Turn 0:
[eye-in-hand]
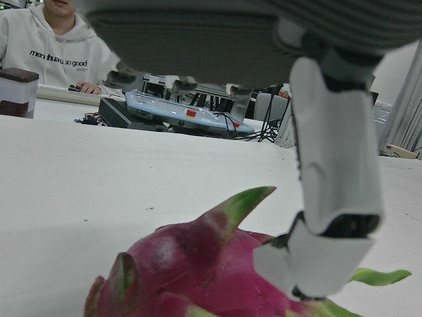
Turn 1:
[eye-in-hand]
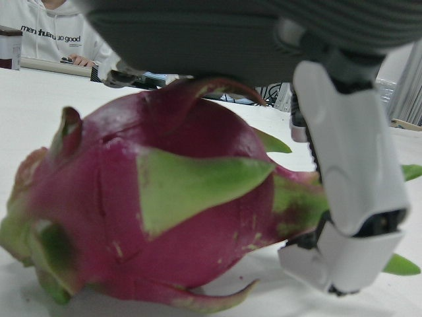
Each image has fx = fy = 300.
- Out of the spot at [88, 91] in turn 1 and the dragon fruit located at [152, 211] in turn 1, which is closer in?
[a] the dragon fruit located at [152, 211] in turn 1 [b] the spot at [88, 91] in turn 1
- a
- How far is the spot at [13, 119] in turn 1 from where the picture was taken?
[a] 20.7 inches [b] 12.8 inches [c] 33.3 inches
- b
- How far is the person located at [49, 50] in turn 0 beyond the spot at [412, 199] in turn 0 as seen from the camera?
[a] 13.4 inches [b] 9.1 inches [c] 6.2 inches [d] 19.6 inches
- d
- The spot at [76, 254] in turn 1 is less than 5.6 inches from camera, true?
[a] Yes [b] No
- a
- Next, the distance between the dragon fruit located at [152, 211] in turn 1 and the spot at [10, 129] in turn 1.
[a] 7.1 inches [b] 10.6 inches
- b
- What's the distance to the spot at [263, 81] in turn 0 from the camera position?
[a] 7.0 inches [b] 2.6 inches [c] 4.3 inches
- c
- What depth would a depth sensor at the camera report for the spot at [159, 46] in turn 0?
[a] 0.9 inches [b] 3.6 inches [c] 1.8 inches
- b
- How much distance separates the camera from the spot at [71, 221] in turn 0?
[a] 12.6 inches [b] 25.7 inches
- a
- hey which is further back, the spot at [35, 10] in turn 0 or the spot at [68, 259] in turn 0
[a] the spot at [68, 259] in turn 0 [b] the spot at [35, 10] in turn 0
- b
